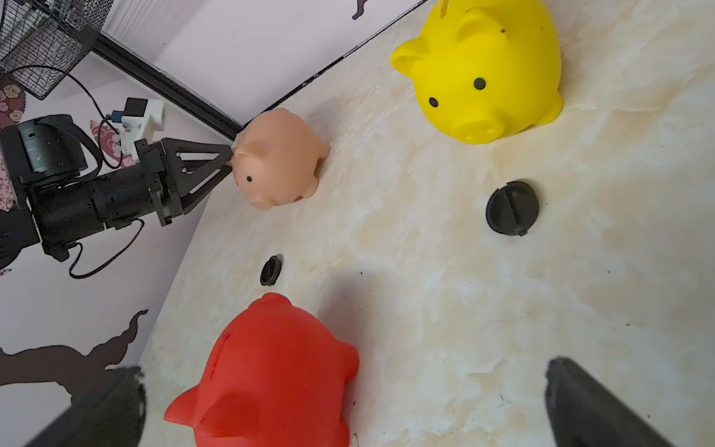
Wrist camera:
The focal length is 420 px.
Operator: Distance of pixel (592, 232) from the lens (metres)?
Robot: 0.255 m
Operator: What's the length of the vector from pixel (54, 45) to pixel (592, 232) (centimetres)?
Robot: 90.6 cm
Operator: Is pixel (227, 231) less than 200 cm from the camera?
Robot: yes
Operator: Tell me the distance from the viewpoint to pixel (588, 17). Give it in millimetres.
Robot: 315 mm
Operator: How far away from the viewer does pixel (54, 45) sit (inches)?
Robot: 28.4 in
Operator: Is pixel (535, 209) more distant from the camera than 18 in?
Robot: no
